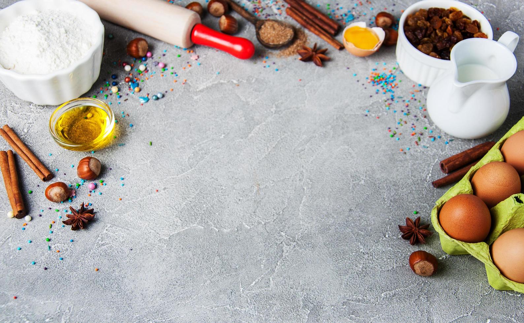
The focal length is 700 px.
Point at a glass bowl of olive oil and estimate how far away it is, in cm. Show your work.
Location: (82, 124)
Edge pixels: (49, 127), (114, 122)
Size in the image = sqrt((114 - 49)^2 + (127 - 122)^2) = 65 px
Real size ≈ 6.2 cm
Depth = focal length * real size / size in the image = 700 * 6.2 / 65 = 66.8 cm
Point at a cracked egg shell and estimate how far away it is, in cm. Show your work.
Location: (360, 50)
Edge pixels: (343, 45), (385, 35)
Size in the image = sqrt((385 - 343)^2 + (45 - 35)^2) = 43 px
Real size ≈ 4.3 cm
Depth = focal length * real size / size in the image = 700 * 4.3 / 43 = 70.0 cm
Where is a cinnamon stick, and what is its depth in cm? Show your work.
Location: (16, 187)
Edge pixels: (9, 150), (20, 218)
Size in the image = sqrt((20 - 9)^2 + (218 - 150)^2) = 69 px
Real size ≈ 6.2 cm
Depth = focal length * real size / size in the image = 700 * 6.2 / 69 = 62.9 cm
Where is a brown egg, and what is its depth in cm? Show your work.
Location: (466, 218)
Edge pixels: (442, 206), (489, 231)
Size in the image = sqrt((489 - 442)^2 + (231 - 206)^2) = 53 px
Real size ≈ 4.2 cm
Depth = focal length * real size / size in the image = 700 * 4.2 / 53 = 55.5 cm
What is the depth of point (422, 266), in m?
0.60
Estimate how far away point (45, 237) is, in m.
0.63
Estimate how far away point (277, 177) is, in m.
0.66
